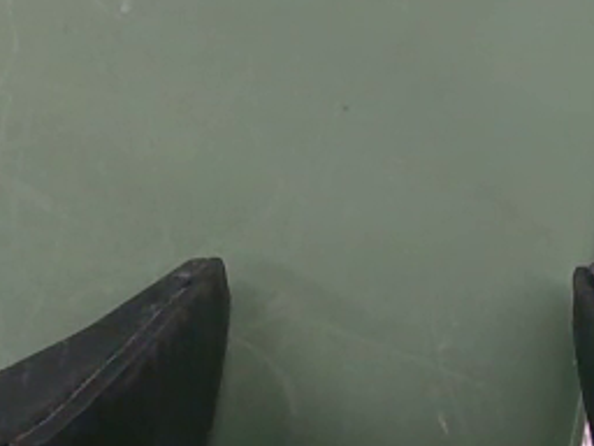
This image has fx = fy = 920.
Work out how far pixel x=335, y=140 is from the camera's viewpoint. Measure in cm. Roughly is fine. Answer in JSON.
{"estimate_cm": 16}

I'd like the distance from the camera to pixel x=479, y=235. Measure in cm. Roughly is fine. Answer in JSON.
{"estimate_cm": 16}

the depth at pixel x=54, y=17? Measure in cm. Roughly is fine. Answer in JSON.
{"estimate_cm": 17}

